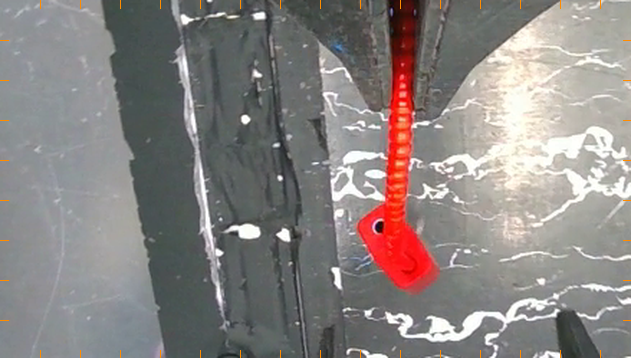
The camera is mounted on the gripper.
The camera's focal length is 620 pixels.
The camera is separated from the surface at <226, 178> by 501 millimetres.
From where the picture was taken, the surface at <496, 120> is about 454 millimetres away.
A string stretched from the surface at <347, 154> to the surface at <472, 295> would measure 155 millimetres.
